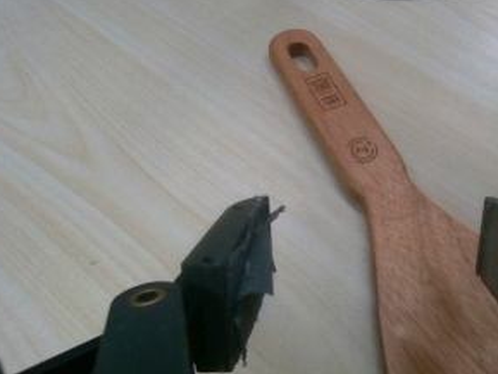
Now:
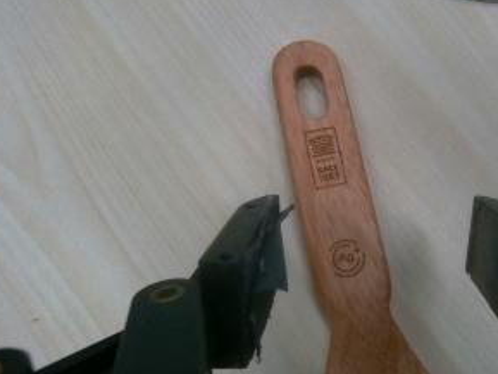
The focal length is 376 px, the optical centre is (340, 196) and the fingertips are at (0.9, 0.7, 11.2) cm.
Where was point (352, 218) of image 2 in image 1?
[358, 123]
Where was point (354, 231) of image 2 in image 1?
[361, 131]
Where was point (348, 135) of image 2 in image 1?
[339, 76]
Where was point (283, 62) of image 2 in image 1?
[277, 43]
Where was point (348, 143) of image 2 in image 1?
[340, 80]
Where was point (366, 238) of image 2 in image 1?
[373, 134]
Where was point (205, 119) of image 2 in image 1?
[222, 94]
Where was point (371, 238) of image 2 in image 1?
[377, 133]
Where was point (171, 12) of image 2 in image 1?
[181, 36]
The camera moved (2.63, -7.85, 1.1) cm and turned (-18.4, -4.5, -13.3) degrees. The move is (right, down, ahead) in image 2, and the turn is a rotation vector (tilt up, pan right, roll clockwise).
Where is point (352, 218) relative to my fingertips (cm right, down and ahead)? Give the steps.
Same point in image 1: (358, 123)
Lens distortion: small
Corrected for the turn = (358, 123) rotated by (18.4, 4.5, 13.3) degrees = (426, -5)
Parallax in y = -5 - 218 = -223 px
Pixels from centre = -5 - 196 = -201 px
Depth = (focal length * move down - pixels from centre * move ahead) / parallax = (376 * (-7.85) - (-201) * 1.1) / (-223) = (-2951.6 - (-221.1)) / (-223) = -2730.5 / (-223) = 12.2 cm
Right of the camera = (x - centre x) * depth / focal length = (352 - 340) * 12.2 / 376 = 0.4 cm
Down from the camera = (y - centre y) * depth / focal length = (218 - 196) * 12.2 / 376 = 0.7 cm
From the fingertips = (right, down, depth) - fingertips = (0.4, 0.7, 12.2) - (0.9, 0.7, 11.2) = (-0.5, 0.0, 1.0) cm
Would the fingertips close on that exact spot? maybe
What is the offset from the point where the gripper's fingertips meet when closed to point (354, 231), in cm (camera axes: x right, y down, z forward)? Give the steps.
Same point in image 1: (361, 131)
Lens distortion: small
Corrected for the turn = (361, 131) rotated by (18.4, 4.5, 13.3) degrees = (426, 6)
Parallax in y = 6 - 231 = -225 px
Pixels from centre = 6 - 196 = -190 px
Depth = (focal length * move down - pixels from centre * move ahead) / parallax = (376 * (-7.85) - (-190) * 1.1) / (-225) = (-2951.6 - (-209)) / (-225) = -2742.6 / (-225) = 12.2 cm
Right of the camera = (x - centre x) * depth / focal length = (354 - 340) * 12.2 / 376 = 0.5 cm
Down from the camera = (y - centre y) * depth / focal length = (231 - 196) * 12.2 / 376 = 1.1 cm
From the fingertips = (right, down, depth) - fingertips = (0.5, 1.1, 12.2) - (0.9, 0.7, 11.2) = (-0.4, 0.4, 1.0) cm
Would the fingertips close on that exact spot? maybe
